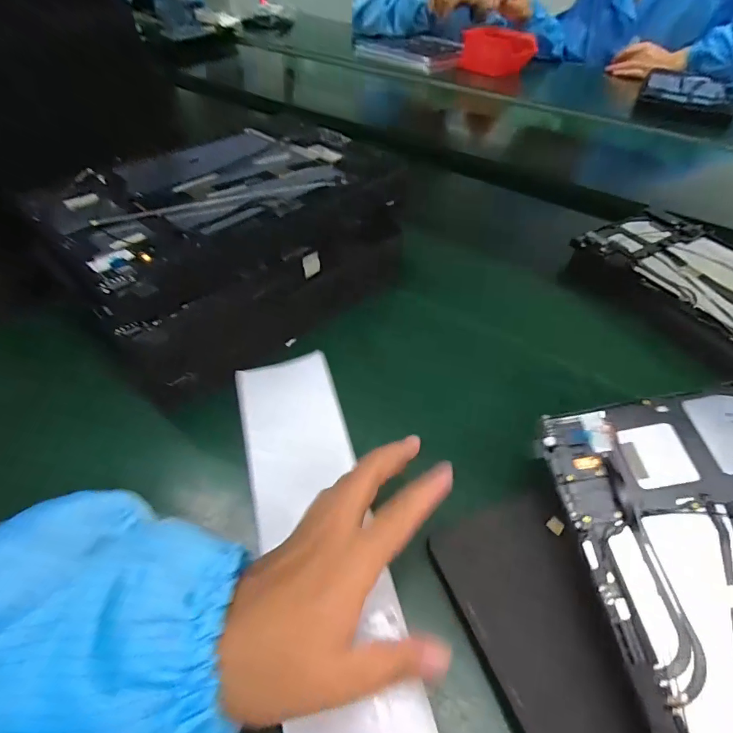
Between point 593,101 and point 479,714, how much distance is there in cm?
137.1

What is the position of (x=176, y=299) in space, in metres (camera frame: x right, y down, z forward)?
(-0.115, -0.041, 0.250)

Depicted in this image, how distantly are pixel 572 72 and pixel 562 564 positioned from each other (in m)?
1.271

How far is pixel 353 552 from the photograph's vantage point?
0.604ft

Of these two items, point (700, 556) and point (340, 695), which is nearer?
point (340, 695)

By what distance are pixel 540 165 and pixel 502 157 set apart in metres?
0.109

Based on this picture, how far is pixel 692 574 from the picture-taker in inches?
7.31

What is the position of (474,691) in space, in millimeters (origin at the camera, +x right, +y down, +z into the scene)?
(52, 158, 200)

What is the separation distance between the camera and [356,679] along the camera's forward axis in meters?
0.164

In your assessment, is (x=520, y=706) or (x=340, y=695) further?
(x=520, y=706)

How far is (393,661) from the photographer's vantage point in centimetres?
17.3

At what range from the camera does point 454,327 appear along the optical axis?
1.291 ft

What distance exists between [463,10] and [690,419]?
123.6cm

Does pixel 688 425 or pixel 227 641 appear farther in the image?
pixel 688 425

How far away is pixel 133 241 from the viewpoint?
249 mm

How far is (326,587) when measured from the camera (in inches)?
6.92

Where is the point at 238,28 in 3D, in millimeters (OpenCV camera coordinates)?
(-340, -896, 1090)

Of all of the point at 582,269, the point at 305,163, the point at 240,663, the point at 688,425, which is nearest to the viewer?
the point at 240,663

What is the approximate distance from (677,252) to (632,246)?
1.90 inches

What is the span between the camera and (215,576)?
0.177 meters

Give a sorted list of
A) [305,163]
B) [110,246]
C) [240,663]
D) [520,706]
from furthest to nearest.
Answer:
[305,163] → [110,246] → [520,706] → [240,663]

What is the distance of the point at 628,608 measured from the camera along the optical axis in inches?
7.23

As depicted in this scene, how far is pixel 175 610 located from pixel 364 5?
137.7 centimetres
